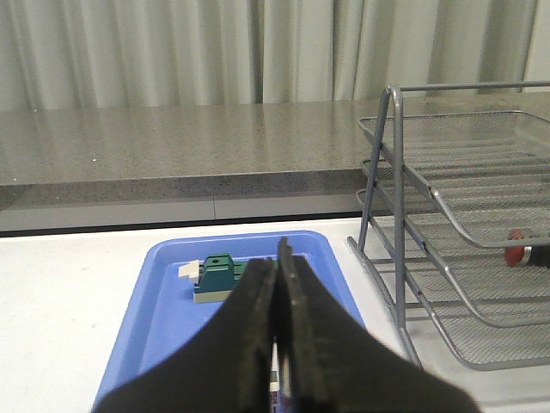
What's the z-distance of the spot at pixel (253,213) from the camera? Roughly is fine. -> 765 millimeters
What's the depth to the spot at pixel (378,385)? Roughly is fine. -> 61 millimeters
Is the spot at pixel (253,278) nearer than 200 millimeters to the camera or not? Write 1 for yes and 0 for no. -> 1
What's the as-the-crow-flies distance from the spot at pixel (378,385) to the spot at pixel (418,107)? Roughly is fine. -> 1190 millimeters
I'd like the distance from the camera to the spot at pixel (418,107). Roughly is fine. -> 1161 millimeters
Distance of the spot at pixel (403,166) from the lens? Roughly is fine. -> 450 millimeters
